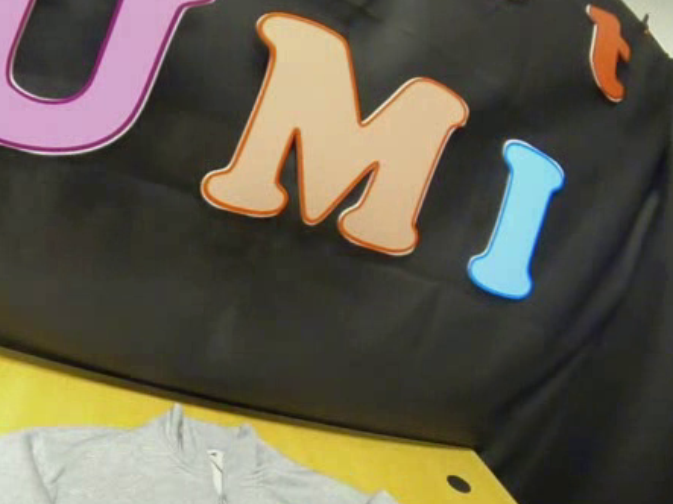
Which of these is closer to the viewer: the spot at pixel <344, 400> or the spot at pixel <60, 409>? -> the spot at pixel <60, 409>
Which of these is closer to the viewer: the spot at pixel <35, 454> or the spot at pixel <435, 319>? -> the spot at pixel <35, 454>
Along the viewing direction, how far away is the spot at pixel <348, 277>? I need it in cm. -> 67.5 centimetres
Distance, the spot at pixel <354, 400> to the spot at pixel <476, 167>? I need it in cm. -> 44.1 centimetres
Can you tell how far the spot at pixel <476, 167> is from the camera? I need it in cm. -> 70.1 centimetres
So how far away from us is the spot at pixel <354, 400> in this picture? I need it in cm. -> 74.0 centimetres
